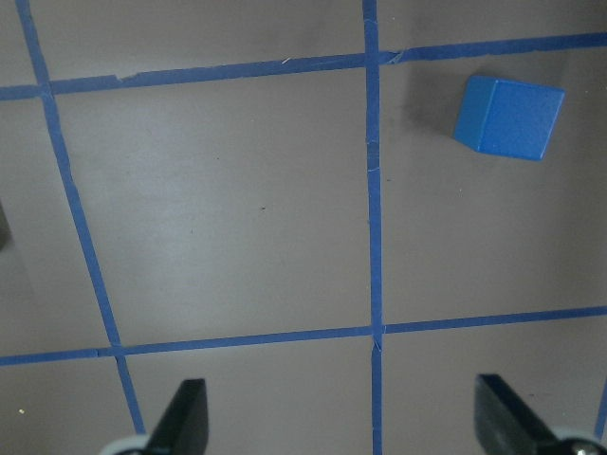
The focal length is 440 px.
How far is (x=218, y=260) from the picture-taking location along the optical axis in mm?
383

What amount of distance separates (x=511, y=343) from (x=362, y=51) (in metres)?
0.306

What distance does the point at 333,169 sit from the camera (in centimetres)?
35.5

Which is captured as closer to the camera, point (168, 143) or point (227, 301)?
point (168, 143)

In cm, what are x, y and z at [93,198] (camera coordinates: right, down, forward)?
(-17.7, -2.1, 35.9)

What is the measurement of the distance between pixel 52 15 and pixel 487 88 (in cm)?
30.9

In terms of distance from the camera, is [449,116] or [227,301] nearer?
[449,116]

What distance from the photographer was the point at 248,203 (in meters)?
0.364

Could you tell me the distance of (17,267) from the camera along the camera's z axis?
0.381 meters

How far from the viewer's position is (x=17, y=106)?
0.331 metres

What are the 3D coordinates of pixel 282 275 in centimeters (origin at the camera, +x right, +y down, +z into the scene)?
(-2.4, 4.5, 39.0)

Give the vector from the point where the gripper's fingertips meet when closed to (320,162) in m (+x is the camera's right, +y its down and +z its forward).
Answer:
(-0.002, -0.110, 0.193)

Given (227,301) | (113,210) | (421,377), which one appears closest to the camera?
(113,210)

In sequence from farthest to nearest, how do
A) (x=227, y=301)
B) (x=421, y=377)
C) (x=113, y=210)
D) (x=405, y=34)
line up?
(x=421, y=377), (x=227, y=301), (x=113, y=210), (x=405, y=34)

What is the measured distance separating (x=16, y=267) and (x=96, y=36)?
21.2 cm

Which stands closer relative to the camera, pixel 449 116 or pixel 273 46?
pixel 273 46

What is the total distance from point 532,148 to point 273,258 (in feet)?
0.717

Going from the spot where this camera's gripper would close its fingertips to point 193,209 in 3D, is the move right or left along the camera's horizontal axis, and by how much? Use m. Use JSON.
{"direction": "left", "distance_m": 0.107}

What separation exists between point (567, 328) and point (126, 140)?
1.416 feet

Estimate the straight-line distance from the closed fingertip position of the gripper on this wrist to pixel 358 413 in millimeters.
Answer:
324

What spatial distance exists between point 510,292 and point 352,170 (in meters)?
0.190

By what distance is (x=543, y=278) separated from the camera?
0.398 metres

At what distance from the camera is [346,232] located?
0.376m

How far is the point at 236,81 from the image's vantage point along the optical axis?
329mm

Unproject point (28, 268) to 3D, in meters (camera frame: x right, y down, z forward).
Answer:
(-0.244, 0.039, 0.381)

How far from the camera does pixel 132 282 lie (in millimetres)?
389

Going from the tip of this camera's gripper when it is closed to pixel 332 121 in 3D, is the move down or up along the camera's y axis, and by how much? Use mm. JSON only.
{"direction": "up", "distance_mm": 140}
